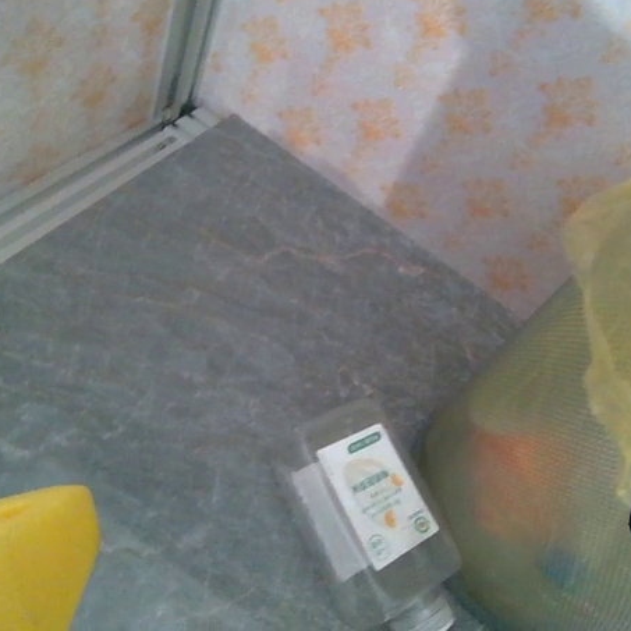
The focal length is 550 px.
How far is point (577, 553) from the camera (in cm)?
30.9
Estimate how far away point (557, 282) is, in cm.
60.3
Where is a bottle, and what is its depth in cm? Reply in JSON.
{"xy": [364, 509], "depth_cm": 37.3}
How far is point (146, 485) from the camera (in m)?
0.371
